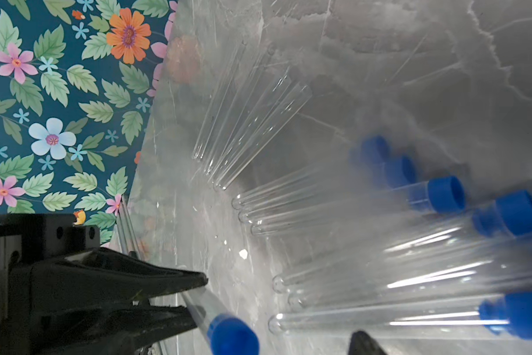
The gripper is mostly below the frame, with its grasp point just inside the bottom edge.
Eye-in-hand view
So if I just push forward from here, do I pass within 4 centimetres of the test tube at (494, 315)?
No.
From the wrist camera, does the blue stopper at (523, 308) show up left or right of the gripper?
Right.
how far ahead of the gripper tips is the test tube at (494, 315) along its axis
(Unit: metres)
0.018 metres.
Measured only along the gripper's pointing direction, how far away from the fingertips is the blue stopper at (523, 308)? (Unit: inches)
0.5 inches.
